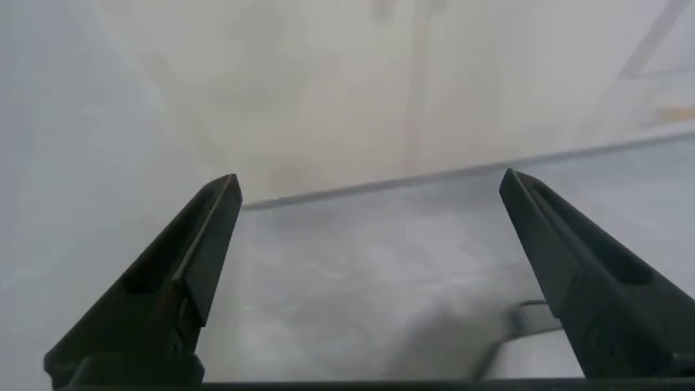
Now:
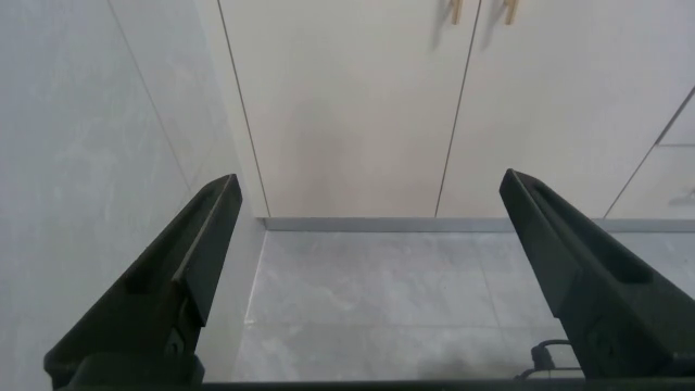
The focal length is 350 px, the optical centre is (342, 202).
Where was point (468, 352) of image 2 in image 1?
[453, 301]
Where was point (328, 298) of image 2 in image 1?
[316, 270]
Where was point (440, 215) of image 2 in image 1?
[415, 173]
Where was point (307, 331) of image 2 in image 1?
[302, 307]
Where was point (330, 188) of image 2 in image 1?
[298, 168]
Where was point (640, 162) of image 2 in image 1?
[613, 93]
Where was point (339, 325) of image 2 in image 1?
[331, 295]
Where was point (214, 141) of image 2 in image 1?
[162, 158]
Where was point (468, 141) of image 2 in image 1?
[434, 102]
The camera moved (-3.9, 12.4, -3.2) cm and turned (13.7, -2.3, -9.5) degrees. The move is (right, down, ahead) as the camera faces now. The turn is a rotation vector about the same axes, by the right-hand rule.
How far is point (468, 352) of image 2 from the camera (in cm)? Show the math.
Same point in image 1: (453, 301)
Lens distortion: small
Without the rotation = (453, 301) rotated by (-13.7, 2.3, 9.5) degrees = (454, 423)
Shift in y = 423 - 352 = 71 px
Pixels from centre = 423 - 202 = 221 px
Depth = (focal length · move down - pixels from centre · move ahead) / shift = (350 · 12.4 - 221 · (-3.2)) / 71 = (4340 - (-707.2)) / 71 = 5047.2 / 71 = 71.1 cm
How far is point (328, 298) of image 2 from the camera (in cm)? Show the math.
Same point in image 1: (316, 270)
Lens distortion: small
Without the rotation = (316, 270) rotated by (-13.7, 2.3, 9.5) degrees = (310, 358)
Shift in y = 358 - 298 = 60 px
Pixels from centre = 358 - 202 = 156 px
Depth = (focal length · move down - pixels from centre · move ahead) / shift = (350 · 12.4 - 156 · (-3.2)) / 60 = (4340 - (-499.2)) / 60 = 4839.2 / 60 = 80.7 cm
